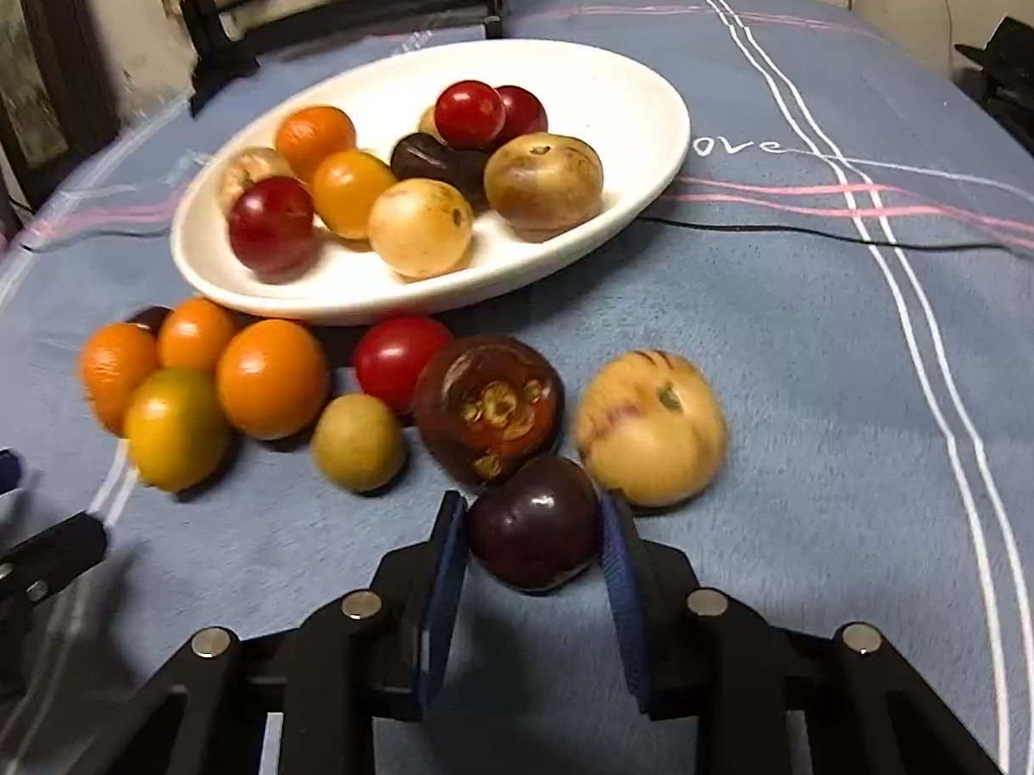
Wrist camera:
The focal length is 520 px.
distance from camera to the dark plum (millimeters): 111
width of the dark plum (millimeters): 32
